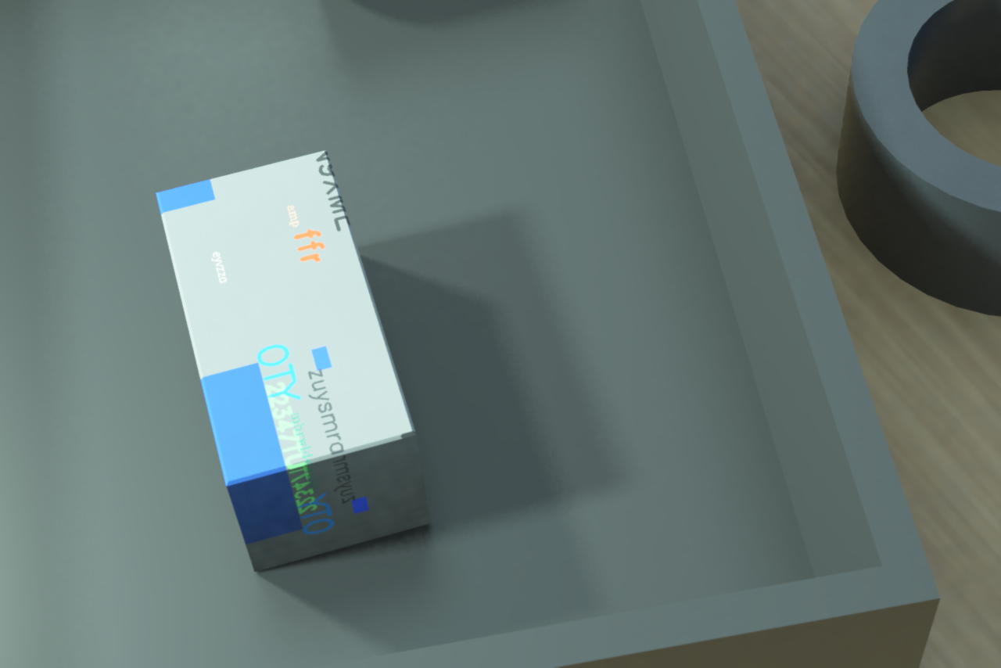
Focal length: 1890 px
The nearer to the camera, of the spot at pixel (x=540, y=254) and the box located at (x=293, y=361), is the box located at (x=293, y=361).
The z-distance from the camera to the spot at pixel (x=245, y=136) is 622 mm.
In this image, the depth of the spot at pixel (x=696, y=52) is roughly 562 mm.
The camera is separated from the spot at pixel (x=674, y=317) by 572 mm.
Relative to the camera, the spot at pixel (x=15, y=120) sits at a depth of 631 mm.
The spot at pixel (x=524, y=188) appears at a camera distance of 603 mm.
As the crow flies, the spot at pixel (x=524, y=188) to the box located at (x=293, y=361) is 125 mm.
